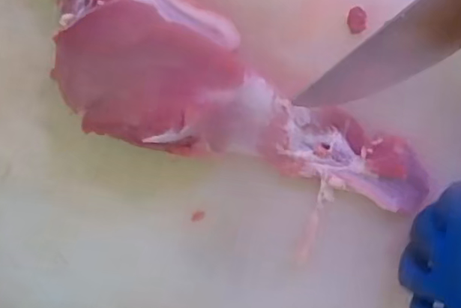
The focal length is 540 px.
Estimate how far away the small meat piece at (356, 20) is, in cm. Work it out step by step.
Endpoints: (356, 5), (356, 34)
Real size: about 2.1 cm
Size in pixels = 34 - 5 = 29 px
Depth = focal length * real size / size in pixels = 540 * 2.1 / 29 = 39.1 cm
